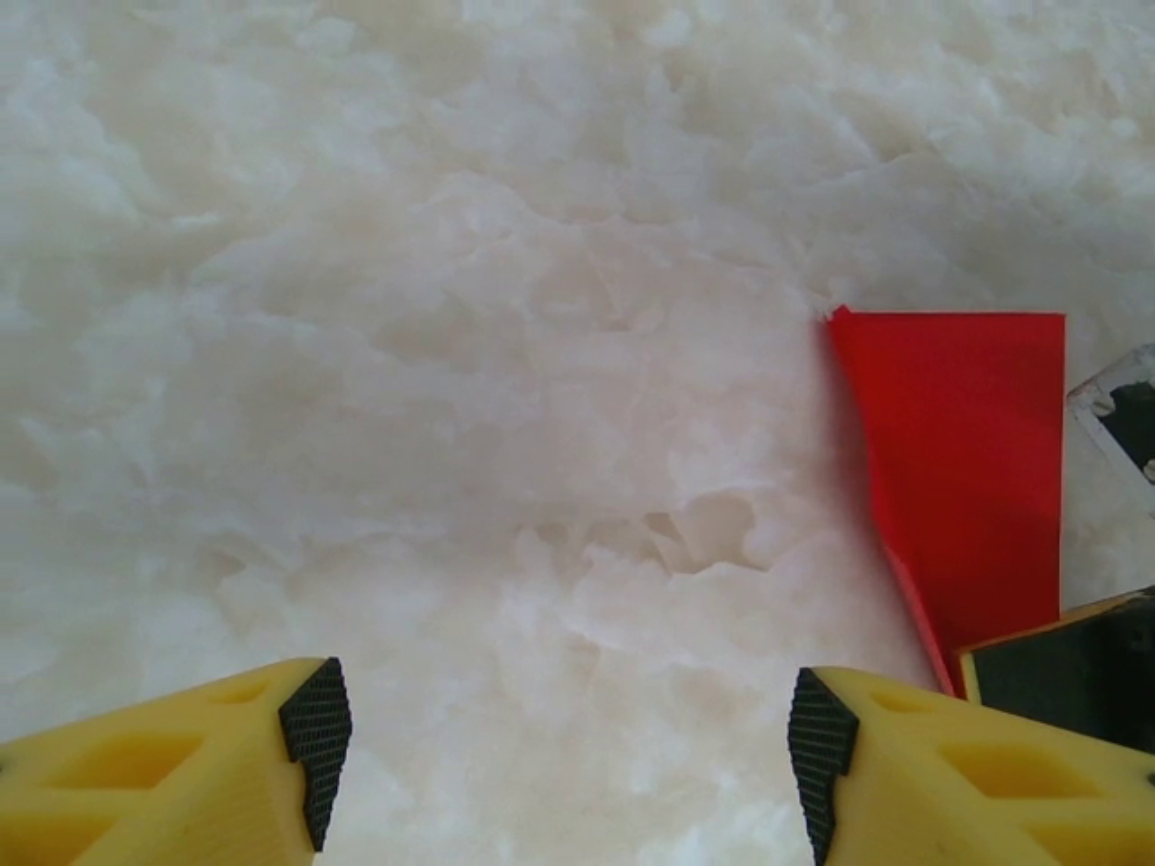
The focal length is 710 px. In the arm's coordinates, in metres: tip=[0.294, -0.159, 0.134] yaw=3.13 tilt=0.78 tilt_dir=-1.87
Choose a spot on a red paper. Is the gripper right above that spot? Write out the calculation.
Red paper: at (966, 453)
Where the gripper would land: (453, 670)
Offset right in the picture ≈ 0.190 m
Offset up in the picture ≈ 0.079 m
Picture right, in the arm's axes = (cos(yaw), sin(yaw)) = (cos(3.13), sin(3.13)) = (-1.000, 0.012)
Picture up, in the arm's axes = (-sin(yaw), cos(yaw)) = (-0.012, -1.000)
Move = offset right × picture right + offset up × picture up = 0.190 × (-1.000, 0.012) + 0.079 × (-0.012, -1.000) = (-0.191, -0.077) m
New position = tip + move = (0.294, -0.159) + (-0.191, -0.077) = (0.103, -0.236) m
Length of the move = √((-0.191)² + (-0.077)²) = 0.206 m
Lined up (within 0.02 m)? 0.206 ≥ 0.02, so no
